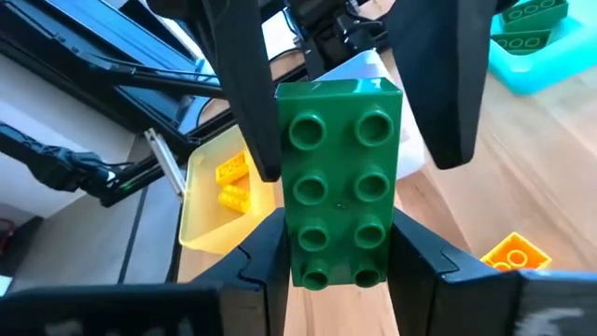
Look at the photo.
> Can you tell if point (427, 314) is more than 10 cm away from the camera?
no
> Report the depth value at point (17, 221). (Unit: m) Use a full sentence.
The camera sees point (17, 221) at a depth of 3.269 m.
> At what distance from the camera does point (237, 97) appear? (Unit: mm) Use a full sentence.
Relative to the camera, point (237, 97) sits at a depth of 70 mm.
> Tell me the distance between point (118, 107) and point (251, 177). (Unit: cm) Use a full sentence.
Between point (118, 107) and point (251, 177), the distance is 30.1 cm.
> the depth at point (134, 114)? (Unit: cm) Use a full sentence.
Relative to the camera, point (134, 114) sits at a depth of 54.0 cm.
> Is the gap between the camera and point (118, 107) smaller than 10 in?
no
